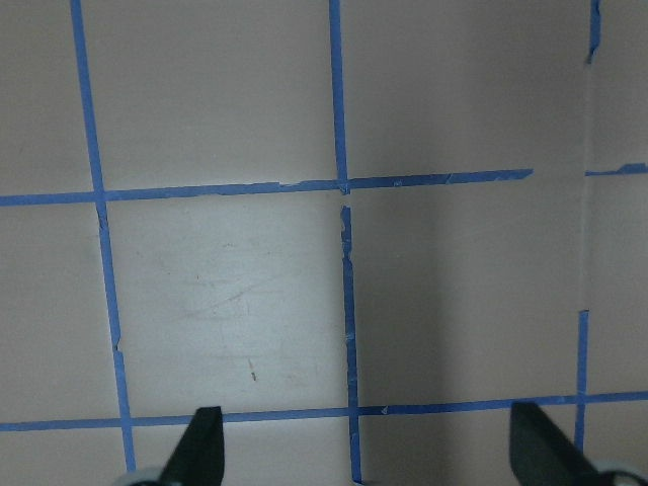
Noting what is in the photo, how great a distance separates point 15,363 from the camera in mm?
488

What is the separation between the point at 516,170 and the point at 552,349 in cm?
19.1

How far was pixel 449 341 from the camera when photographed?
48.7cm

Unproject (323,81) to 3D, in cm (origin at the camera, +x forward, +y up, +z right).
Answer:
(44.7, 15.5, -0.3)

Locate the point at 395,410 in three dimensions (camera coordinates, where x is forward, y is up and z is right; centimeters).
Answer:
(49.9, -17.6, 7.3)

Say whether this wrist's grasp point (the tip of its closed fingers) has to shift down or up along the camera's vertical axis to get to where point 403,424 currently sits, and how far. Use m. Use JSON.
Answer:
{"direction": "down", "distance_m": 0.135}

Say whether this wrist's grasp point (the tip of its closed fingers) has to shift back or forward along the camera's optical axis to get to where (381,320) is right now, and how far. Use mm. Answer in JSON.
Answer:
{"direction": "forward", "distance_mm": 323}

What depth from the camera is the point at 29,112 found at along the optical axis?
44.9 cm

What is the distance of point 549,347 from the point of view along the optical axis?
19.26 inches

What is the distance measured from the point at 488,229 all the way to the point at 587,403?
0.220 meters

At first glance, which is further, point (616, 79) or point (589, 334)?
point (589, 334)

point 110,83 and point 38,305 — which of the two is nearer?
point 110,83

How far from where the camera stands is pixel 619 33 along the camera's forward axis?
44.2cm

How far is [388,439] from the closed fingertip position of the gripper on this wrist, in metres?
0.379

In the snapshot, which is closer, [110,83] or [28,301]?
[110,83]

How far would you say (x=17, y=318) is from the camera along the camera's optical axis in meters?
0.480

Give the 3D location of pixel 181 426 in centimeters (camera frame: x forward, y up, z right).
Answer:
(50.0, -19.4, -15.5)

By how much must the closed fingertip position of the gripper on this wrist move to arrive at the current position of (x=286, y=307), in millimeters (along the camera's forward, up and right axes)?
(321, -6, -54)

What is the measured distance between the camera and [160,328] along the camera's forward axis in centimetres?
48.3

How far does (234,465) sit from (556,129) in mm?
479

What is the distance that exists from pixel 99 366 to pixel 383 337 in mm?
296

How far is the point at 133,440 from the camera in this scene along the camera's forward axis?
0.502m

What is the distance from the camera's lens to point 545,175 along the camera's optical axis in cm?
46.2

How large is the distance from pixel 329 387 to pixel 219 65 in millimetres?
340

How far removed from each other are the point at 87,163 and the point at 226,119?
14.2cm
